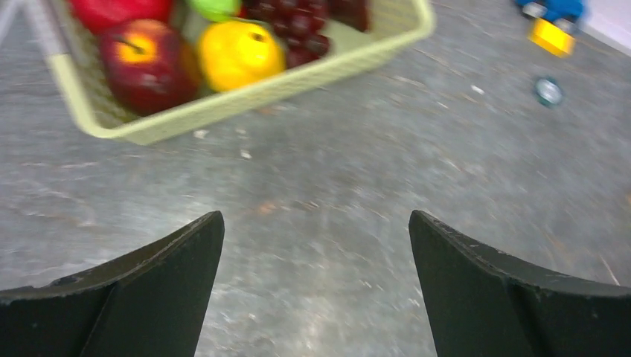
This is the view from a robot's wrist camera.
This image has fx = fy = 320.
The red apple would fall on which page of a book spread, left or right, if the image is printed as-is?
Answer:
left
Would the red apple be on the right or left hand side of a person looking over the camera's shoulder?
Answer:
left
